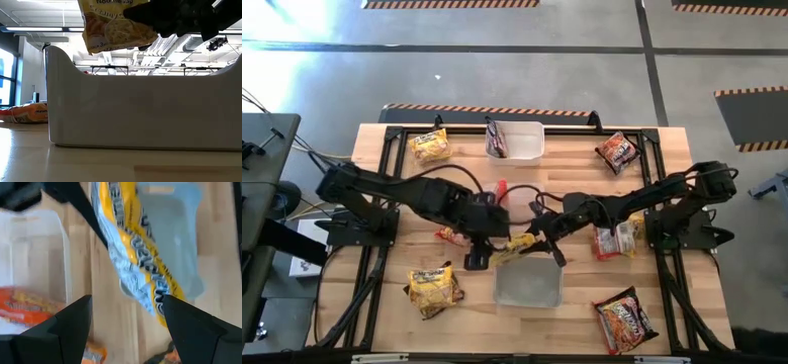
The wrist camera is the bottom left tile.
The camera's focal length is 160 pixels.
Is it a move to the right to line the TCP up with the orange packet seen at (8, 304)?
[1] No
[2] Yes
1
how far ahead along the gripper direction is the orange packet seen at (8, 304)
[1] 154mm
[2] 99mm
2
